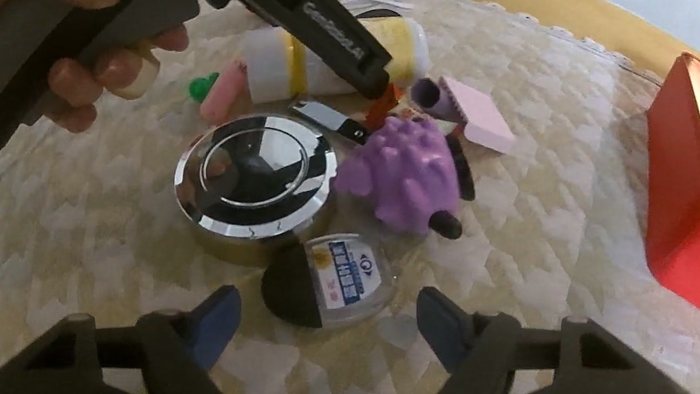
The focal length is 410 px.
Query: After a horizontal flip of the image, would the round silver lid sit on the left side of the purple toy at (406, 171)?
Result: no
Query: From the camera's view, which side of the round silver lid should I push, right or left, to slide it away from the purple toy?
Result: right
